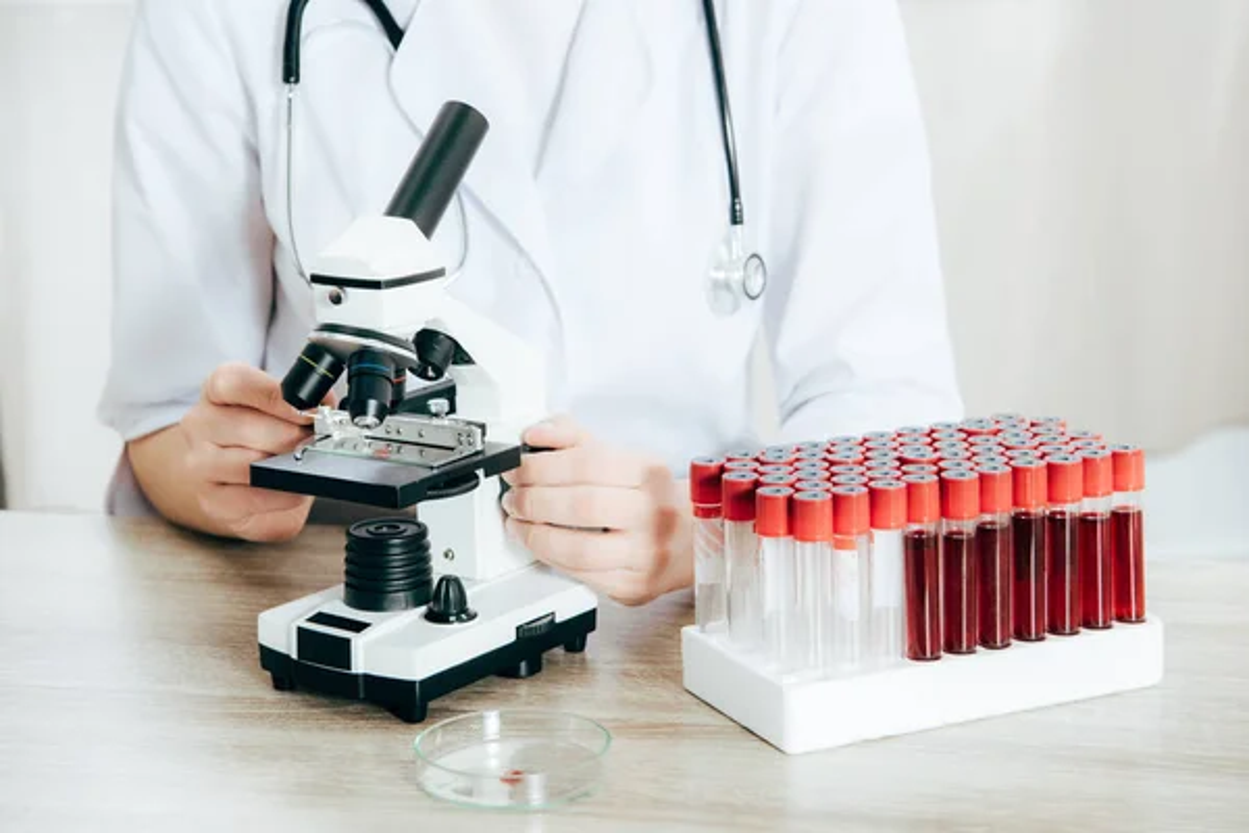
Prompt: How far off is the white test tube rack at x=919, y=684 from the petri dish at x=513, y=759, in centimetres? Roughly is fine.
Response: approximately 19 centimetres

Prompt: From this photo, how wide is the clear test tube at x=850, y=579, in centimetres? Roughly is fine.
Response: approximately 2 centimetres

Prompt: Of the stethoscope chest piece at x=735, y=275 and the petri dish at x=513, y=759, which one is farther from the camera?
Response: the stethoscope chest piece

